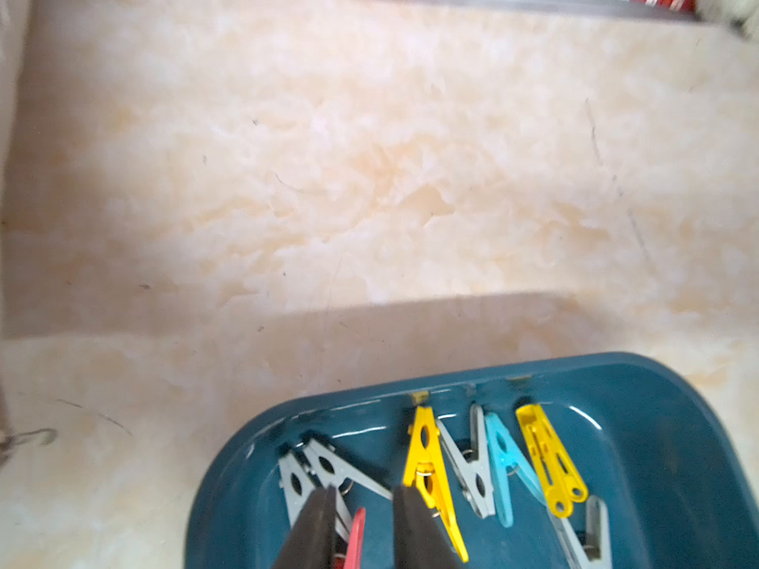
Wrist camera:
Would you say the teal clothespin at pixel x=510, y=462 is less than 30 centimeters from the gripper's fingertips?
yes
How far away is the yellow clothespin at pixel x=565, y=490 from the hand's fingertips? Answer in a sentence.
The straight-line distance between the gripper tips and the yellow clothespin at pixel x=565, y=490 is 15.3 centimeters.
